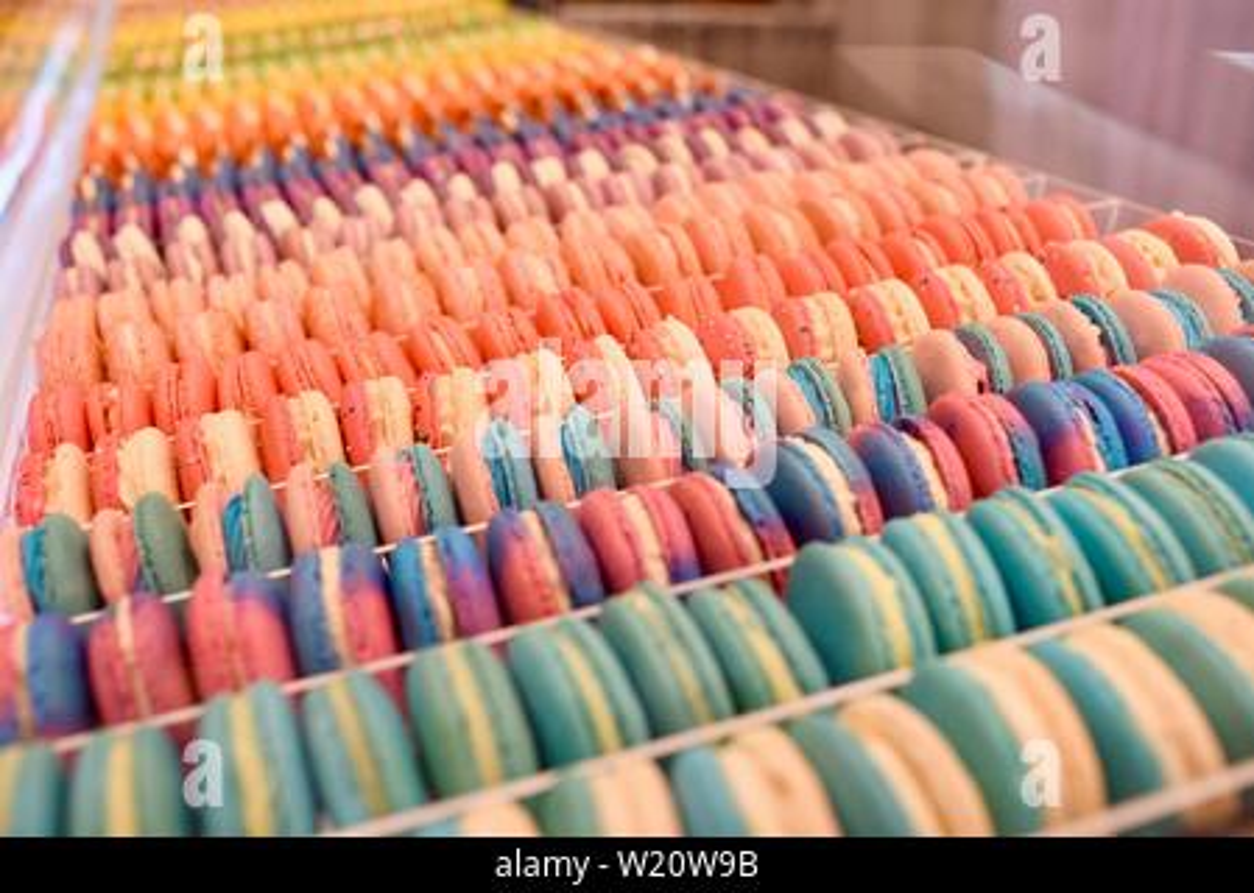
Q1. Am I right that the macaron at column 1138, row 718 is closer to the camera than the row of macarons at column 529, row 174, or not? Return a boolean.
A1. true

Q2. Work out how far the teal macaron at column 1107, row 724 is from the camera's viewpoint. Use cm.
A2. 33.5cm

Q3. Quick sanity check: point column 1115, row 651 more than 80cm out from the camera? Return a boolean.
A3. false

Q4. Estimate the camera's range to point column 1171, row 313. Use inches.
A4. 18.8in

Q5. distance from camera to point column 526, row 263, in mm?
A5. 568mm

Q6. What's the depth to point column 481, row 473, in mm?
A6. 425mm

